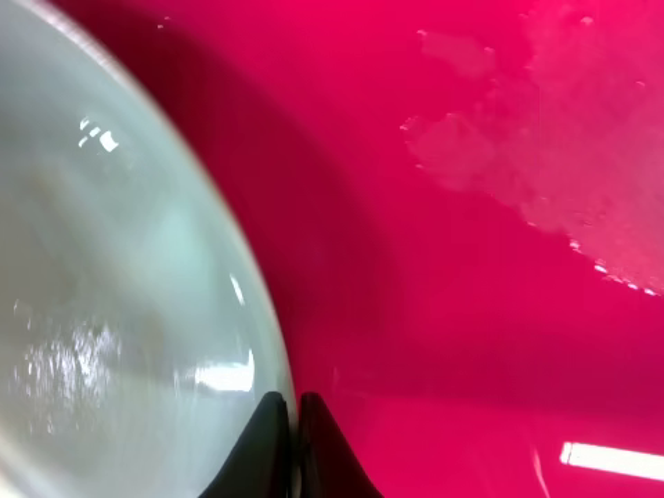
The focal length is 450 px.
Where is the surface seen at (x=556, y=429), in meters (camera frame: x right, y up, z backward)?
(0.049, -0.039, -0.102)

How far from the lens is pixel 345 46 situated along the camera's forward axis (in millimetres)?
88

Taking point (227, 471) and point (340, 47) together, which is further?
point (340, 47)

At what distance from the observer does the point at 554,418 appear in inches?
3.98

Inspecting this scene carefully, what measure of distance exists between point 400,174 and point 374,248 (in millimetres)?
16

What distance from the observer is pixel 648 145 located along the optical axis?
0.087 m

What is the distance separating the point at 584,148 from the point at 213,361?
3.47 inches

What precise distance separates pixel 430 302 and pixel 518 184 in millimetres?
29

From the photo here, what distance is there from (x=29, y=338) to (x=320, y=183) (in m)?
0.084

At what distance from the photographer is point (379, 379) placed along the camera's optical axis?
0.340 feet

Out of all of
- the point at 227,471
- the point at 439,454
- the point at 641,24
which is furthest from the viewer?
the point at 439,454

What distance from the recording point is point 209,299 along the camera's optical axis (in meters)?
0.098

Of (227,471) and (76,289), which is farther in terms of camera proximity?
(76,289)

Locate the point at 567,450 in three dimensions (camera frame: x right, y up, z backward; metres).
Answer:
(0.051, -0.044, -0.103)

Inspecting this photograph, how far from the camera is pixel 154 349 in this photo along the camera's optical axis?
0.102 meters

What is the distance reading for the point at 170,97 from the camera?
9.3cm

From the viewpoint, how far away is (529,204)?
91mm
